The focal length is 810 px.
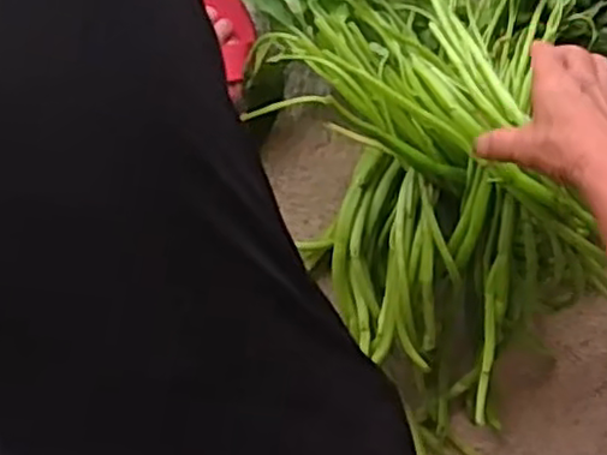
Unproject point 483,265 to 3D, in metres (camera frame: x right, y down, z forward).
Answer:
(0.151, 0.031, 0.662)

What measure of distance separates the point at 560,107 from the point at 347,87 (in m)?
0.198

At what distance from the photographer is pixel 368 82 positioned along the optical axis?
2.040 ft

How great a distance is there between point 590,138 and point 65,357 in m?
0.298

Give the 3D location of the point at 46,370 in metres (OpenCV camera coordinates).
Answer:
(-0.086, 0.048, 0.302)

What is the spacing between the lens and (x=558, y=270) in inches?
28.31

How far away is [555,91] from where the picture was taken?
0.485m

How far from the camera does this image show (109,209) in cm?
29.5

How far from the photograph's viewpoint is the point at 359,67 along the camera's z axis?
62.1cm

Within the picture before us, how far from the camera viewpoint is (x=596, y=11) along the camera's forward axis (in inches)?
27.37

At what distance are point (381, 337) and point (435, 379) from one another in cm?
8.4

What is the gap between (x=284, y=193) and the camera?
0.732m

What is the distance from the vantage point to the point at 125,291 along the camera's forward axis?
0.300 meters

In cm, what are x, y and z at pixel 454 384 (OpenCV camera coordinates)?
(14.0, 14.2, 73.5)

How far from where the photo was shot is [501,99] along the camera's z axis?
24.19 inches

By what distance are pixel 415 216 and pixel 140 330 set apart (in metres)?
0.389
